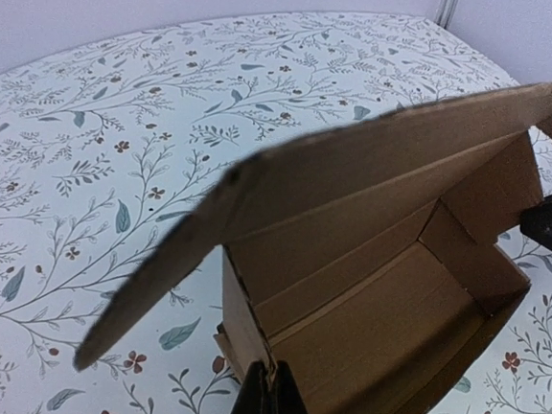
Find the real distance, not the image one, between the surface at (320, 290) and the surface at (178, 138). Answer in a sentence. Answer: They're about 20.9 cm apart.
Of the surface at (471, 26) and the surface at (151, 100), which one is farther from the camera? Answer in a sentence. Answer: I'd go with the surface at (471, 26).
Which one is deeper in the image, the surface at (467, 280) or the surface at (320, 290)? Tell me briefly. Answer: The surface at (467, 280).
Between the surface at (489, 4) and the surface at (257, 96), how far is it? Tell me briefly. Answer: About 65.2 cm, straight-line.
